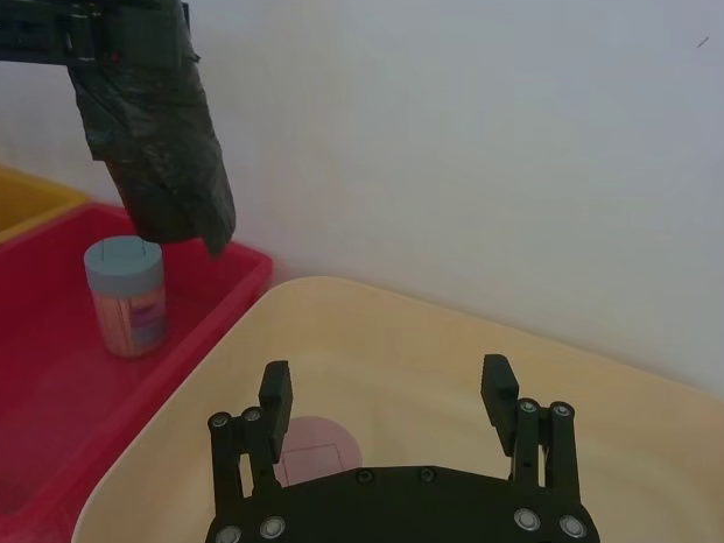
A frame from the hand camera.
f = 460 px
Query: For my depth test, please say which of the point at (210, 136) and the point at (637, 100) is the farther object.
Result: the point at (637, 100)
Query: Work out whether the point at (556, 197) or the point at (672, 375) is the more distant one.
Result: the point at (672, 375)
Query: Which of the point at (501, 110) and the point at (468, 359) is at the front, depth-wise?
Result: the point at (501, 110)
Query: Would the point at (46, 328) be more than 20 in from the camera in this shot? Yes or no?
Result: no
